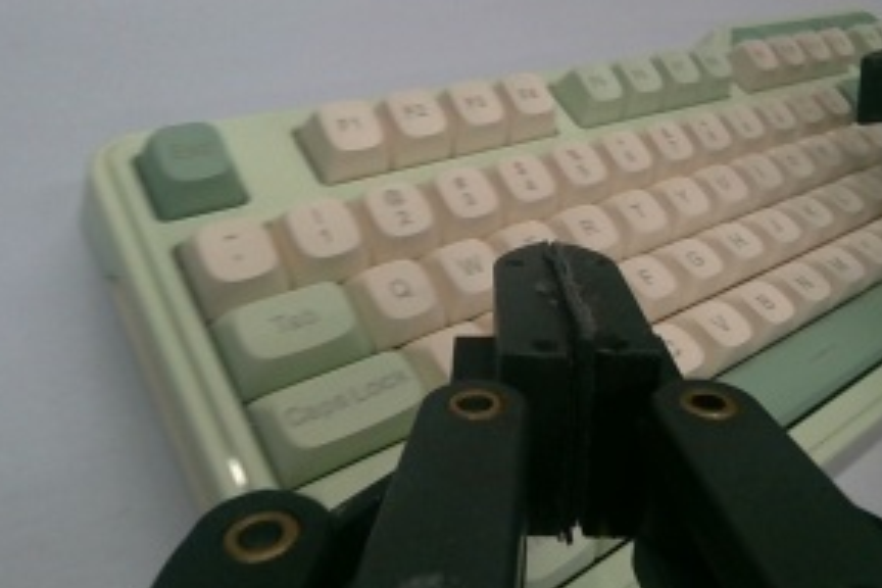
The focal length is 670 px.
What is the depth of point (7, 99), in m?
0.188
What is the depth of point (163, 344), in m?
0.126
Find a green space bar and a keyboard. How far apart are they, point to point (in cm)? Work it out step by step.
Green space bar: at (794, 375), depth: about 16.2 cm
Keyboard: at (301, 231), depth: about 13.9 cm
Offset across the image: about 11.9 cm
Depth offset = 16.2 - 13.9 = 2.3 cm
Total distance = sqrt(offset across the image^2 + depth offset^2) = sqrt(11.9^2 + 2.3^2) = 12.1 cm
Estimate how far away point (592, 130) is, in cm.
20.5
